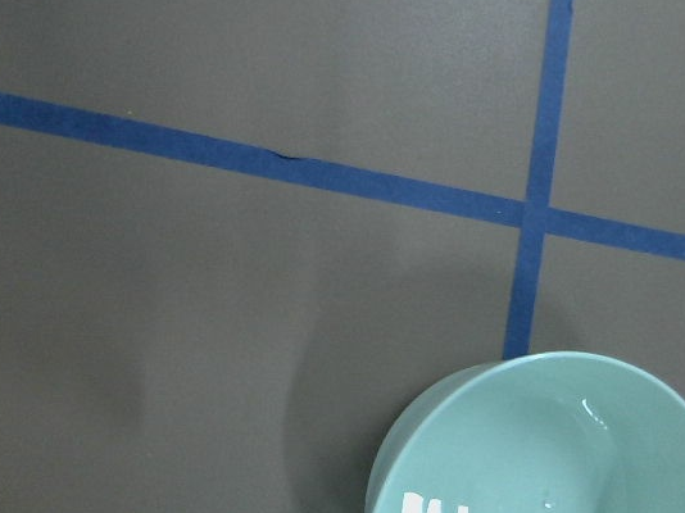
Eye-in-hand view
Seen from the camera, the spot at pixel (x=515, y=355) lies at a depth of 21.6 centimetres.
The photo places the spot at pixel (x=411, y=94) at a depth of 21.0 centimetres.
Measured from the camera, the closer of the spot at pixel (x=679, y=286) and the spot at pixel (x=73, y=94) is the spot at pixel (x=73, y=94).
